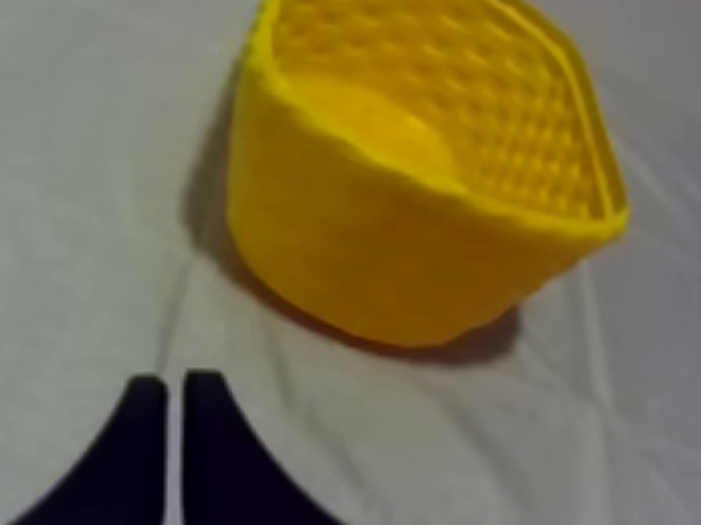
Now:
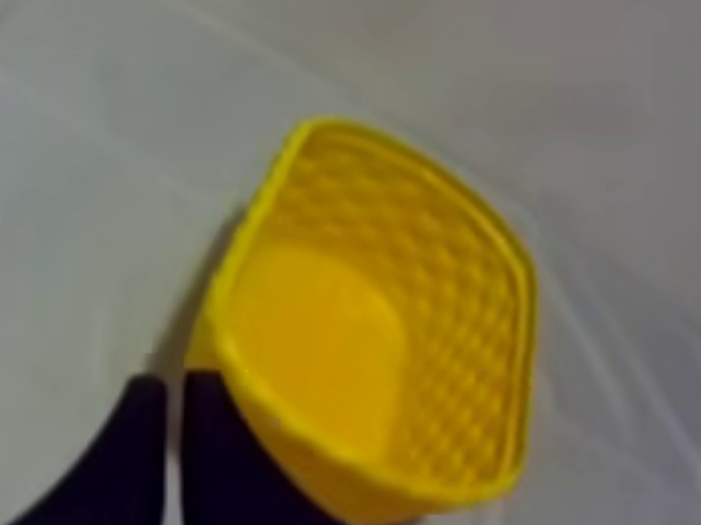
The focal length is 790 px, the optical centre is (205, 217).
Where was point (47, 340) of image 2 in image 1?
[65, 180]
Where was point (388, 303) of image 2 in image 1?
[425, 124]
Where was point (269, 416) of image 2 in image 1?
[347, 154]
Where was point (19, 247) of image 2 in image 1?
[19, 98]
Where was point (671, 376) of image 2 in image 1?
out of view
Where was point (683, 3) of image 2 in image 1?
out of view
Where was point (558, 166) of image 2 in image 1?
out of view
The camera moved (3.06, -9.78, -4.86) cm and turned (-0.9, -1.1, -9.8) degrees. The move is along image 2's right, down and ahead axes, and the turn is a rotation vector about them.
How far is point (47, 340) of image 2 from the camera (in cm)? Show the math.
In image 1: (65, 180)
Lens distortion: small
With the camera's turn undone = (65, 180) rotated by (0.9, 1.1, 9.8) degrees = (90, 146)
Shift in y = 146 - 340 = -194 px
Pixels from centre = 146 - 217 = -71 px
Depth = (focal length * move down - pixels from centre * move ahead) / shift = (790 * (-9.78) - (-71) * (-4.86)) / (-194) = (-7726.2 - 345.06) / (-194) = -8071.26 / (-194) = 41.6 cm
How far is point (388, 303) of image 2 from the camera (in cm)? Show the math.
In image 1: (425, 124)
Lens distortion: too large to triangulate
Depth: about 51.7 cm
